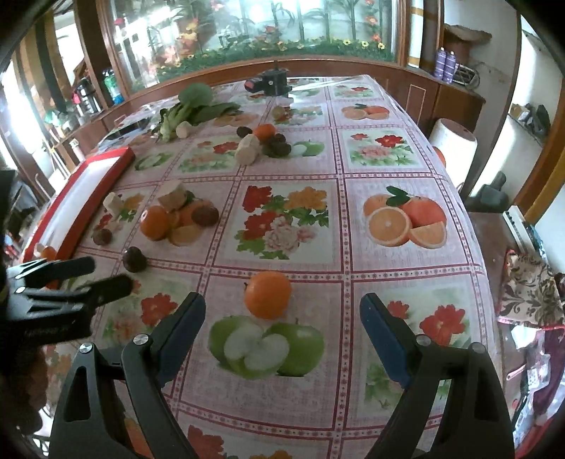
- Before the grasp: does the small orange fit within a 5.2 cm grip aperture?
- Yes.
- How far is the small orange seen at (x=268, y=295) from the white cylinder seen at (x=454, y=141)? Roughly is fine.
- Around 111 cm.
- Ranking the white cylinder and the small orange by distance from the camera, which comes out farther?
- The white cylinder.
